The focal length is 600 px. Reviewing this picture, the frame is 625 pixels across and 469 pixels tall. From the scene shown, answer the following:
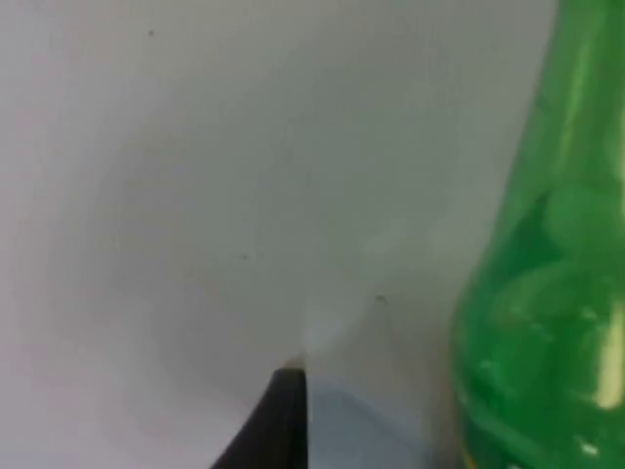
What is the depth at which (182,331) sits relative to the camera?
12.1cm

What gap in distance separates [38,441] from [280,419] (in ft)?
0.202

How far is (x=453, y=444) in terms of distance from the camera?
0.431ft

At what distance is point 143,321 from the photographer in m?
0.120

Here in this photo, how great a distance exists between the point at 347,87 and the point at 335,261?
0.034 meters

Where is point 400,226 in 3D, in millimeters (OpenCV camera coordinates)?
(17, -4, 119)

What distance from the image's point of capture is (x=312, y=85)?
0.365 ft

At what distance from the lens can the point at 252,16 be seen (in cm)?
10.8

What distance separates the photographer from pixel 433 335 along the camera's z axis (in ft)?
0.411

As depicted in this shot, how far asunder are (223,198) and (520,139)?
5.8 centimetres

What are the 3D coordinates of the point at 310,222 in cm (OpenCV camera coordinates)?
(-0.1, -0.5, 11.8)

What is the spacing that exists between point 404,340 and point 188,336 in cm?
4.4

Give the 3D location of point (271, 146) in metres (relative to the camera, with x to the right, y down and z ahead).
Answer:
(-0.008, -0.019, 0.113)

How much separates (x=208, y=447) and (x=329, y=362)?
3.2cm

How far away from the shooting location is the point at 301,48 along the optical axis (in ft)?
0.360

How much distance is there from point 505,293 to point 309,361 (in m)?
0.042

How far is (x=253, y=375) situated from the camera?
0.125 m

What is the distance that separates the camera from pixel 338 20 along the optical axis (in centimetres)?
10.9
